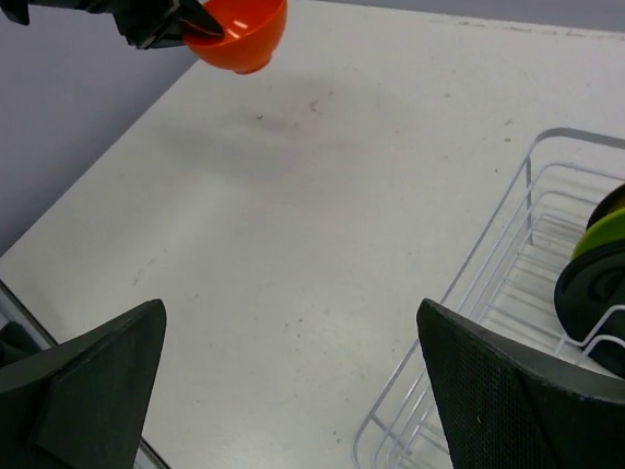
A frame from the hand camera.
Input: Does the orange-red bowl at 250,10 need to move down or up in the image so that it reaches the green plate at 612,229?
Output: Down
Input: would sliding the orange-red bowl at 250,10 to the right take it further from the gripper? Yes or no?
Output: No
Input: Toward the green plate at 612,229: must the orange-red bowl at 250,10 shift left or right in the frame?
Output: Right
Input: Would the fingertips undershoot the green plate at 612,229 if the gripper advanced 0.07 m? Yes or no?
Output: Yes
Input: To get the green plate at 612,229 over to the orange-red bowl at 250,10, would it have to move closer to the camera or farther from the camera?
Output: Farther
